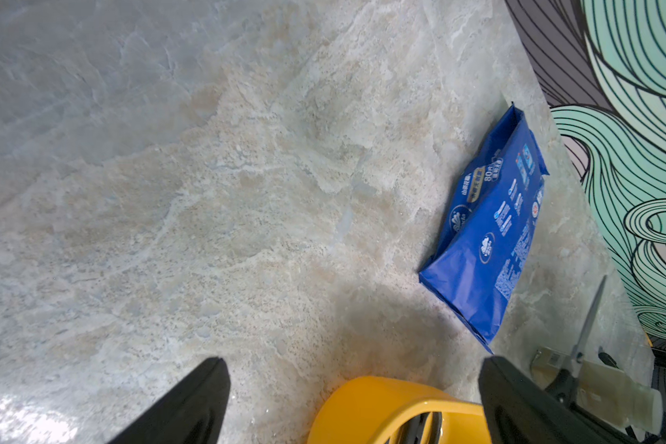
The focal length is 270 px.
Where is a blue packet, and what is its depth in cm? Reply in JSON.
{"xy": [471, 271], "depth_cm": 24.1}
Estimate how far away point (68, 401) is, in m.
0.121
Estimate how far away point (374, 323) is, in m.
0.212
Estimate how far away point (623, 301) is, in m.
0.557
